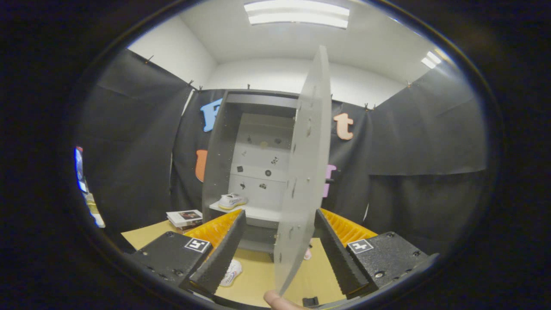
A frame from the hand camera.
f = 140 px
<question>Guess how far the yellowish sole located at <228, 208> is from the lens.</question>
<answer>55.1 centimeters</answer>
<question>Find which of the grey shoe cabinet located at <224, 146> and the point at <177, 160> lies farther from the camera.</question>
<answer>the point at <177, 160></answer>
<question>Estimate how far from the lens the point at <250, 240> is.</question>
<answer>59.0 centimeters</answer>
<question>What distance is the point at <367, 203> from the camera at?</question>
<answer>96.1 centimeters</answer>
